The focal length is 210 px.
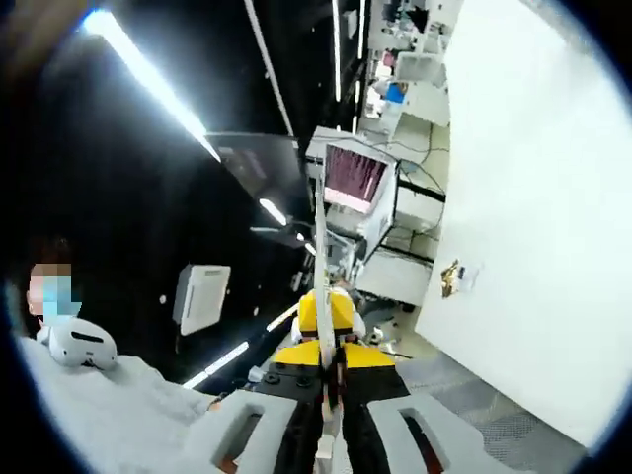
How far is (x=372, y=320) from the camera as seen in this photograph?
2.174 metres

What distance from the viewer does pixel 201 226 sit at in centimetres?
232.3

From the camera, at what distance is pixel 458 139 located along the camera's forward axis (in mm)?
421

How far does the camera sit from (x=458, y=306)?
0.933ft

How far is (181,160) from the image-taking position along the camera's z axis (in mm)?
1645

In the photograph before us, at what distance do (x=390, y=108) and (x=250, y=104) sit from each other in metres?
2.016

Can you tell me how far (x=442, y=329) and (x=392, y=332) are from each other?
228.0 cm

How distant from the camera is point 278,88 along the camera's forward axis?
8.540 ft

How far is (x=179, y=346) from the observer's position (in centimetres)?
221.9

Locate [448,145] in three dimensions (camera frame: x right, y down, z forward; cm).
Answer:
(154.1, -132.5, 215.4)

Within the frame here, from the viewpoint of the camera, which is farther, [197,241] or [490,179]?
[197,241]

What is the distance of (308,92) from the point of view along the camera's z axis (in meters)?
3.472

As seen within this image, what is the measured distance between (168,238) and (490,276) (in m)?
2.596

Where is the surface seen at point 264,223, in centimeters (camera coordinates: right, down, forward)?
(-121.6, -45.0, 373.4)

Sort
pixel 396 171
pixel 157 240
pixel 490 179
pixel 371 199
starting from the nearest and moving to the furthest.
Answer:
pixel 490 179
pixel 396 171
pixel 371 199
pixel 157 240

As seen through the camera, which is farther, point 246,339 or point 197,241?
point 246,339

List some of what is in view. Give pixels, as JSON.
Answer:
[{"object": "big white wall", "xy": [538, 198]}]

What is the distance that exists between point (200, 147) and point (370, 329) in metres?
2.793
